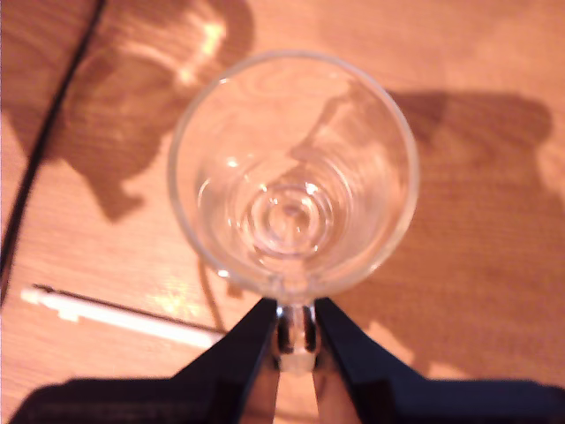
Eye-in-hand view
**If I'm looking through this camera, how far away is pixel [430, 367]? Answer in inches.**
8.3

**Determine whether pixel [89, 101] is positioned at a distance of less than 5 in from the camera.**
no

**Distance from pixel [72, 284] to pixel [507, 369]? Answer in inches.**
9.1

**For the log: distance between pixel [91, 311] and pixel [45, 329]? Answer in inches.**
1.1

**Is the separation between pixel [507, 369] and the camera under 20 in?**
yes

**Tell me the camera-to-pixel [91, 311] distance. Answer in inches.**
8.4

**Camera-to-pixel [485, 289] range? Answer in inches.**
8.3

